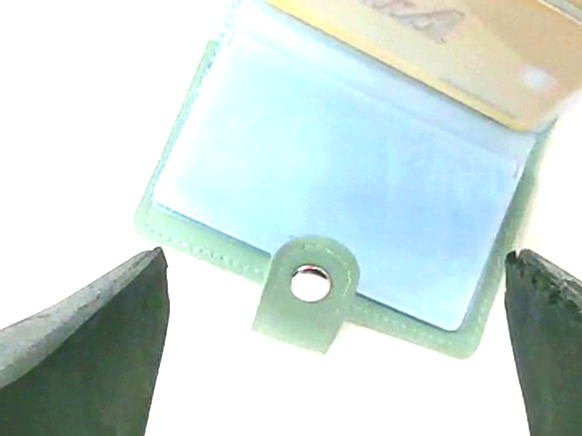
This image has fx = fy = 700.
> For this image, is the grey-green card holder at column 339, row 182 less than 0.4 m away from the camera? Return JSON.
{"value": true}
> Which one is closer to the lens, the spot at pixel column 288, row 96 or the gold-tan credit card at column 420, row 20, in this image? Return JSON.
{"value": "gold-tan credit card at column 420, row 20"}
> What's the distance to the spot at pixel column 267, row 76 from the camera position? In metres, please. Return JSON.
{"value_m": 0.20}
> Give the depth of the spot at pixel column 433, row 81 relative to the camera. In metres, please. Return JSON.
{"value_m": 0.19}
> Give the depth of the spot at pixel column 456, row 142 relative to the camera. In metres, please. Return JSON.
{"value_m": 0.20}
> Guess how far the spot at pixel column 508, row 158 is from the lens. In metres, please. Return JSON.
{"value_m": 0.20}
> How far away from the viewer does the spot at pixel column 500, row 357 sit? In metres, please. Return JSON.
{"value_m": 0.20}
